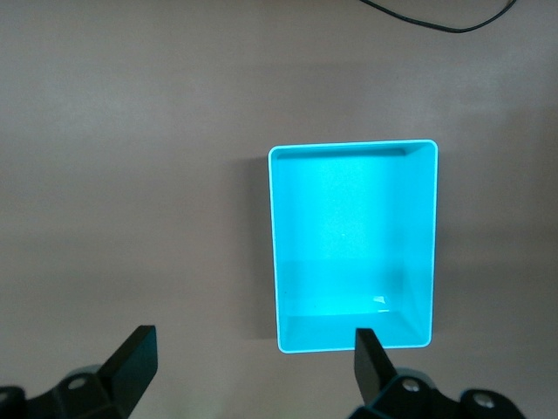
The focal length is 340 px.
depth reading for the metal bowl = no metal bowl in view
